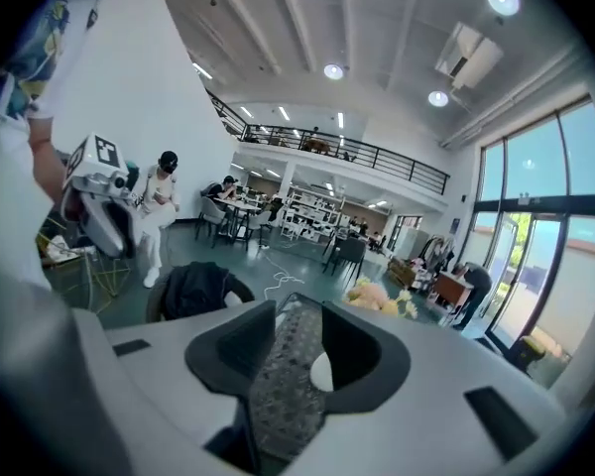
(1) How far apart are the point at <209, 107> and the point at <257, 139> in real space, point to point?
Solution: It's about 3.2 meters.
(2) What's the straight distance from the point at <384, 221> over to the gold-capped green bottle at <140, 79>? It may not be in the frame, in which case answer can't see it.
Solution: can't see it
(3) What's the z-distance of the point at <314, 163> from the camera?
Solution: It's about 4.5 meters away.
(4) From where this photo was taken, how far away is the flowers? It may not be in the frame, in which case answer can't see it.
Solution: It's roughly 0.3 meters from the lens.
